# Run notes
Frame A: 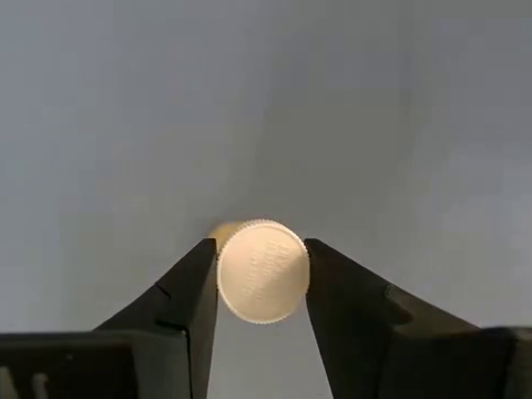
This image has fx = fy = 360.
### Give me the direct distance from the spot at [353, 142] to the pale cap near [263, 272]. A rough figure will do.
3 inches

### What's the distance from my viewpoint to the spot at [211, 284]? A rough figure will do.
3 inches

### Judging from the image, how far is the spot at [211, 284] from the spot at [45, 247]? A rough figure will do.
4 inches

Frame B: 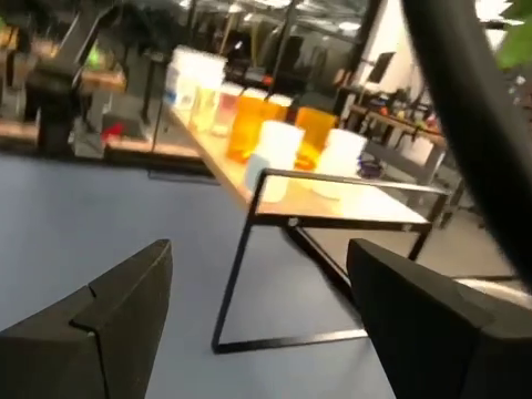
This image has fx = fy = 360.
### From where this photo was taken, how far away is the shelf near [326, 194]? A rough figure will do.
14 inches

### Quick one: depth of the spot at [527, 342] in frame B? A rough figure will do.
2 inches

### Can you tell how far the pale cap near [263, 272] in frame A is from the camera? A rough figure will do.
4 inches

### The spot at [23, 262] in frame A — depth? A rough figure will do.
6 inches

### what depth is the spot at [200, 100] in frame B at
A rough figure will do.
18 inches

